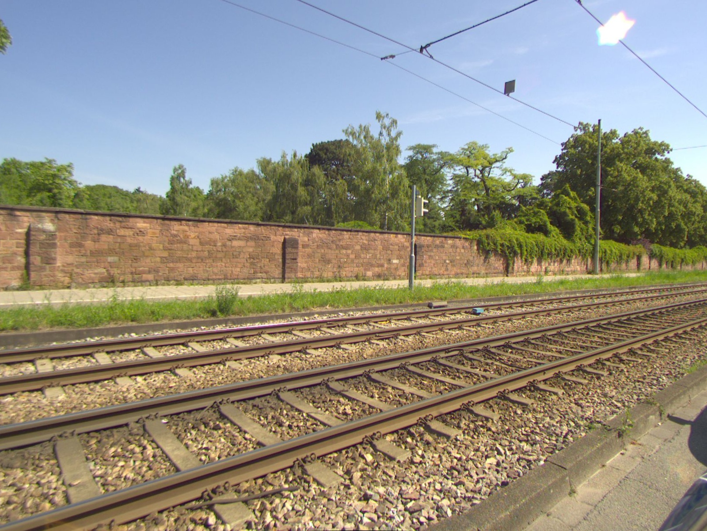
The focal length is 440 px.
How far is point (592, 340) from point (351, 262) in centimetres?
1086

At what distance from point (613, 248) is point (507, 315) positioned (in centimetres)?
3150

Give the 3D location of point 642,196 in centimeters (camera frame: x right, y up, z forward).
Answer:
(2957, 680, 4430)

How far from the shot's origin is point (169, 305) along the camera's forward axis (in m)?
8.74

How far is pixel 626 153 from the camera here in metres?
46.9

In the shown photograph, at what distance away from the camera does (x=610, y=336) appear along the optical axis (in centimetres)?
854

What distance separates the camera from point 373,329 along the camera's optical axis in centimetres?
873

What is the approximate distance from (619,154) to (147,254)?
165 feet

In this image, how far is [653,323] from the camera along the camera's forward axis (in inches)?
407

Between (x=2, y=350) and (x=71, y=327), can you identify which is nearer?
(x=2, y=350)

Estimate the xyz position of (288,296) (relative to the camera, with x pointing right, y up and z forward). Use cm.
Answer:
(-151, -70, 1026)

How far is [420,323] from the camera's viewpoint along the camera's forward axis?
27.8 ft

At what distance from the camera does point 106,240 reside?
12361 millimetres

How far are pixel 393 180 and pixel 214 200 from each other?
38.5 m

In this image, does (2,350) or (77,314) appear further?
(77,314)

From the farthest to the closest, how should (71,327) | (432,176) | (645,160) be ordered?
1. (432,176)
2. (645,160)
3. (71,327)

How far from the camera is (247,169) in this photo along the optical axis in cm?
6763

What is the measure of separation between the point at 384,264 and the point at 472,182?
3444 cm

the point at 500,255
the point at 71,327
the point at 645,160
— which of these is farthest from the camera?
the point at 645,160

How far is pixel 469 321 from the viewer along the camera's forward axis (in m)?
9.46

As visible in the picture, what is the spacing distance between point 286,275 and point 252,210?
160 feet

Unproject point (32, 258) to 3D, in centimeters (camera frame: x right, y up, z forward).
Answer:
(-814, 16, 1127)

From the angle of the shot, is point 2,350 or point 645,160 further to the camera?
point 645,160
